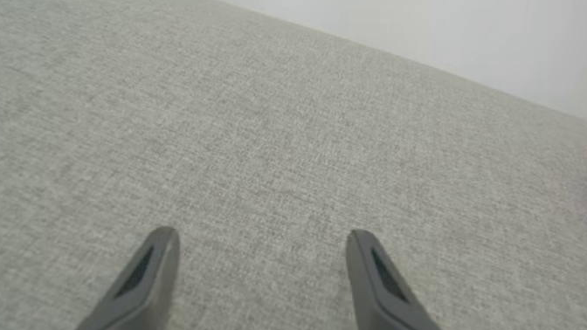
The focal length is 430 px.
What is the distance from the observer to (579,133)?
24.5cm

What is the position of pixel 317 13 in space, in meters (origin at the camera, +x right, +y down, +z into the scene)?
(0.024, -0.157, 0.468)

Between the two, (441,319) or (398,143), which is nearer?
(441,319)

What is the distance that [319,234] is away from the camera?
12.1 cm

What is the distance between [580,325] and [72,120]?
16.5 cm

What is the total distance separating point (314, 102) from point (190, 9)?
0.100 meters

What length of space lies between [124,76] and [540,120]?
0.211m

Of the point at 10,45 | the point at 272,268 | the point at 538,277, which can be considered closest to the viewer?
the point at 272,268

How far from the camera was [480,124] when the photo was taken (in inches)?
8.30

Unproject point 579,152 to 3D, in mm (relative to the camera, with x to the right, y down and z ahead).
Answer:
(142, -6, 220)

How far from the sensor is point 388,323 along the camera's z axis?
0.266ft

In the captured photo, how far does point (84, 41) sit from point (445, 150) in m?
0.154

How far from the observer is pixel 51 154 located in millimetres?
119

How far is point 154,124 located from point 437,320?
4.14 inches

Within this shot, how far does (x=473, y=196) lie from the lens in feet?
0.515

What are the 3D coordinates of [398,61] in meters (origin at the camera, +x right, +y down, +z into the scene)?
(0.059, -0.058, 0.254)

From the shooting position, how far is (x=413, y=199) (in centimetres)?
14.6

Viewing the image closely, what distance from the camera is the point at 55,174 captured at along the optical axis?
114 millimetres

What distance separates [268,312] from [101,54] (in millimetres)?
128

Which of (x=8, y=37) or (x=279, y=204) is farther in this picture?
(x=8, y=37)

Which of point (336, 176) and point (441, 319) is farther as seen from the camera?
point (336, 176)

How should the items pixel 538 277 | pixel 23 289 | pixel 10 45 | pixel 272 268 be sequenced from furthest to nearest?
pixel 10 45 > pixel 538 277 > pixel 272 268 > pixel 23 289

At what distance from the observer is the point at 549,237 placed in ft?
0.493
